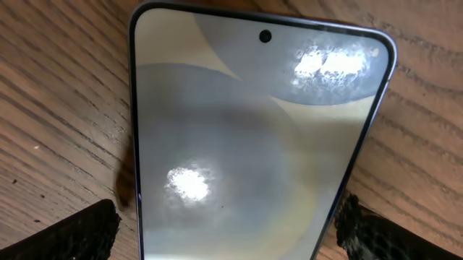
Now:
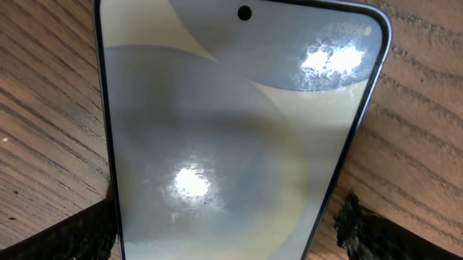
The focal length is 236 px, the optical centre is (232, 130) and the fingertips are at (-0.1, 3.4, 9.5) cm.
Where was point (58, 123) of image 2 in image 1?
[86, 132]
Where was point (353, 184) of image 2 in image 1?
[359, 189]
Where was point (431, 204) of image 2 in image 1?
[432, 208]
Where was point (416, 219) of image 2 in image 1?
[418, 222]
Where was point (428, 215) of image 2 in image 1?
[429, 218]
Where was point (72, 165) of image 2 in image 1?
[97, 171]
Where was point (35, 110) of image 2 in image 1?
[65, 120]
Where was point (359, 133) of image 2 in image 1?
[366, 140]
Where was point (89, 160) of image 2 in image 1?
[113, 167]
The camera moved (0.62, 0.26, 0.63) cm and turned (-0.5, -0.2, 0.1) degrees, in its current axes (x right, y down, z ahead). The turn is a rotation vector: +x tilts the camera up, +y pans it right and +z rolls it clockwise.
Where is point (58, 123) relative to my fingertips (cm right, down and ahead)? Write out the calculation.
In image 1: (86, 132)
Lens distortion: small
With the camera's turn undone = (86, 132) rotated by (0.5, 0.2, -0.1) degrees = (87, 130)
Parallax in x = 87 - 58 = 29 px
Pixels from centre = 87 - 232 = -145 px
Depth = (focal length × move right - pixels from centre × move ahead) / parallax = (236 × 0.62 - (-145) × 0.63) / 29 = (146.32 - (-91.35)) / 29 = 237.67 / 29 = 8.2 cm
Right of the camera = (x - centre x) × depth / focal length = (58 - 232) × 8.2 / 236 = -6.0 cm
Down from the camera = (y - centre y) × depth / focal length = (123 - 130) × 8.2 / 236 = -0.2 cm
Offset = (right, down, depth) - fingertips = (-6.0, -0.2, 8.2) - (-0.1, 3.4, 9.5) = (-5.9, -3.6, -1.3) cm
Would the fingertips close on that exact spot? no
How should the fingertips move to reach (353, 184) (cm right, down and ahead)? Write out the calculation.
In image 1: (359, 189)
Lens distortion: small
With the camera's turn undone = (359, 189) rotated by (0.5, 0.2, -0.1) degrees = (360, 187)
Parallax in x = 360 - 353 = 7 px, too small to triangulate
Depth by eye ≈ 9.0 cm
Right of the camera = (x - centre x) × depth / focal length = (353 - 232) × 9.0 / 236 = 4.6 cm
Down from the camera = (y - centre y) × depth / focal length = (184 - 130) × 9.0 / 236 = 2.1 cm
Offset = (right, down, depth) - fingertips = (4.6, 2.1, 9.0) - (-0.1, 3.4, 9.5) = (4.7, -1.3, -0.5) cm
Would the fingertips close on that exact spot? maybe
